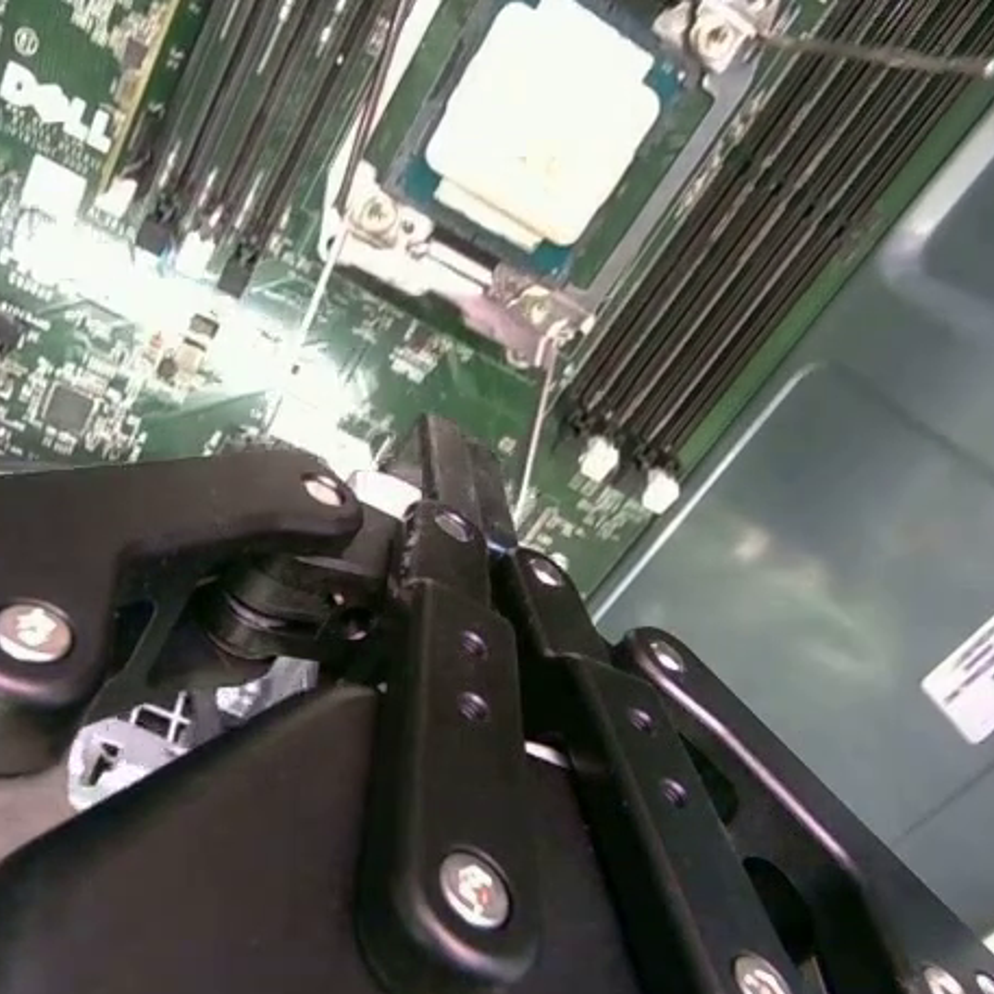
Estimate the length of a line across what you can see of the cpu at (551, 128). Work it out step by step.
True size ~ 4.4 cm
Opposite edges: (461, 75), (624, 171)
Apparent size = sqrt((624 - 461)**2 + (171 - 75)**2) = 189 px
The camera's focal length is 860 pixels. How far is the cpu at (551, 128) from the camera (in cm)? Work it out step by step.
Depth = focal length * true size / apparent size = 860 * 4.4 / 189 = 20.0 cm
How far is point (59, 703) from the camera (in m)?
0.066
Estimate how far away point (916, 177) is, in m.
0.210
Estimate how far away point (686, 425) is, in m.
0.238
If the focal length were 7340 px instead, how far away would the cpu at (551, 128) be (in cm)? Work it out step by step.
Depth = focal length * true size / apparent size = 7340 * 4.4 / 189 = 170.9 cm
